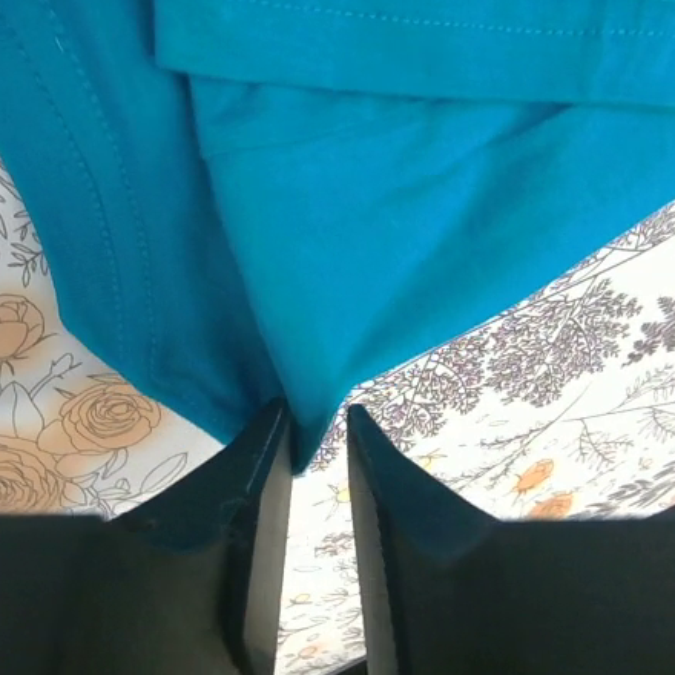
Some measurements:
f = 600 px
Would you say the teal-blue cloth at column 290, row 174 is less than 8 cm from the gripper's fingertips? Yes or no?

yes

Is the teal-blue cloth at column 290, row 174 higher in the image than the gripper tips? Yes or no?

yes

